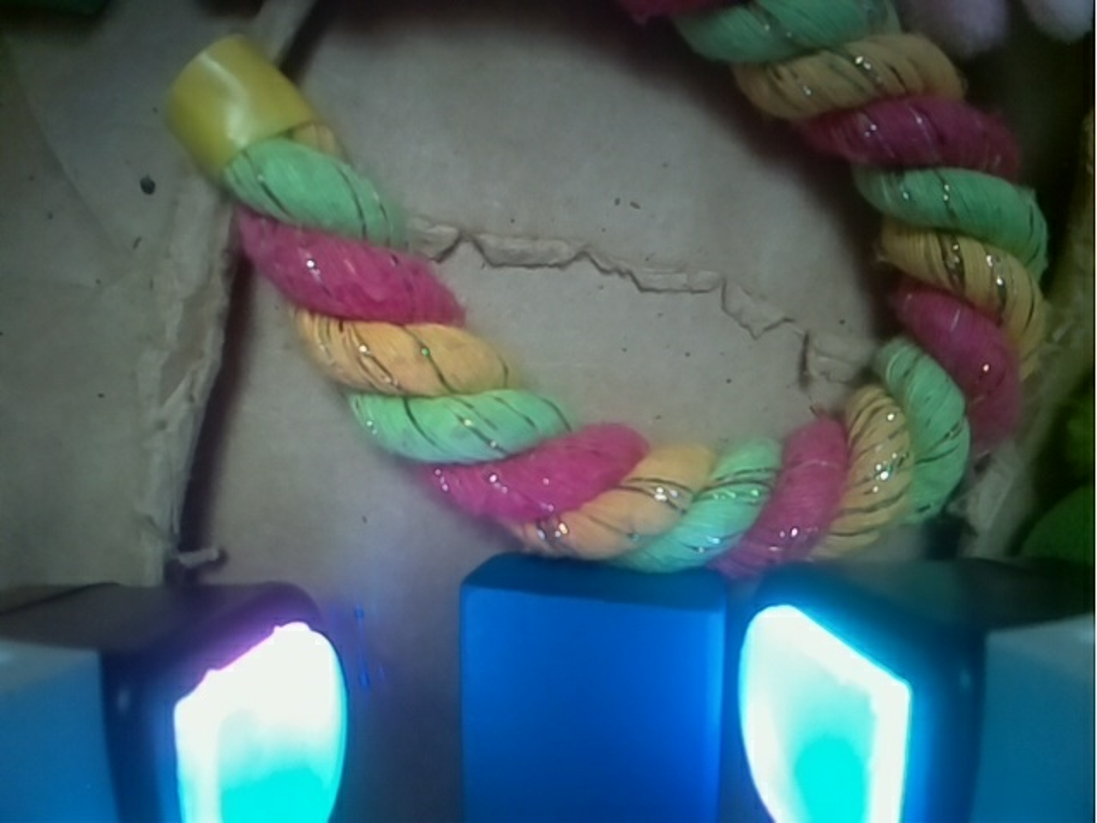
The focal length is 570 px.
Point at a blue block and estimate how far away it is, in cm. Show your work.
Position in the image: (592, 664)
Endpoints: (463, 689), (722, 689)
Size in the image = 722 - 463 = 259 px
Actual size ≈ 2.8 cm
Distance from the camera = focal length * actual size / size in the image = 570 * 2.8 / 259 = 6.2 cm
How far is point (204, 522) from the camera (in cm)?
7.2
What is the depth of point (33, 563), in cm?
6.8
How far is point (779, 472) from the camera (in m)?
0.07
